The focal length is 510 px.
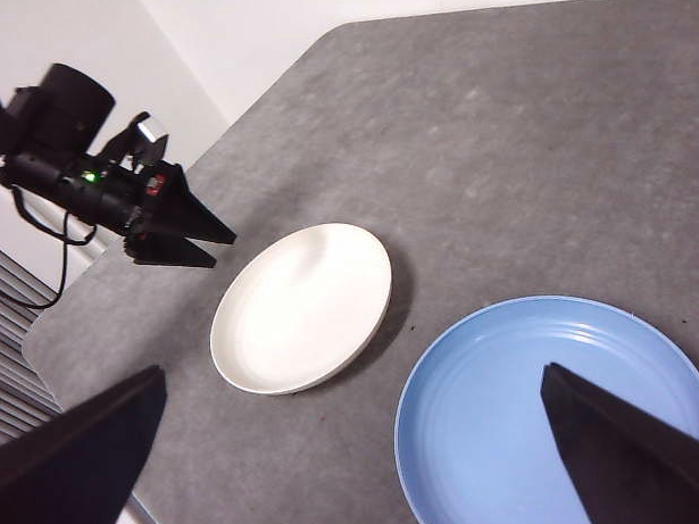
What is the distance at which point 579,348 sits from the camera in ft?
1.218

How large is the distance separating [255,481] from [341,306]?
169 millimetres

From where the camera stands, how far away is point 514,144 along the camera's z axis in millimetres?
551

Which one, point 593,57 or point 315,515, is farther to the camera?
point 593,57

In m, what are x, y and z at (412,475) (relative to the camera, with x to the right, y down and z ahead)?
(0.043, 0.147, 0.354)

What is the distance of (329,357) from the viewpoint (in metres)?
0.459

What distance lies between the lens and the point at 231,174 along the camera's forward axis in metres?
0.781

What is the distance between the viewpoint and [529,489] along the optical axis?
33.1cm

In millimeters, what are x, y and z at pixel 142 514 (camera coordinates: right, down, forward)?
(-182, 223, 457)

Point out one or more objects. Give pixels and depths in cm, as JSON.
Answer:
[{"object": "white plate", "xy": [301, 307], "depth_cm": 52.4}, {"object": "blue plate", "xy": [492, 418], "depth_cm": 36.6}]

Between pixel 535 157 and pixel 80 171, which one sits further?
pixel 535 157

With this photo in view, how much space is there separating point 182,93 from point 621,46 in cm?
118.2

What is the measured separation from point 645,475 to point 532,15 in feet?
2.459

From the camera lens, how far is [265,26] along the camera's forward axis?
1.122 meters

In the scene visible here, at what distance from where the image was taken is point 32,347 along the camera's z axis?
704mm

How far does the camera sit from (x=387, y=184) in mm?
604

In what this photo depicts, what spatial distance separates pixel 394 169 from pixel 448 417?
32.7 centimetres

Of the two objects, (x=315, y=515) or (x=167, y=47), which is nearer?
(x=315, y=515)
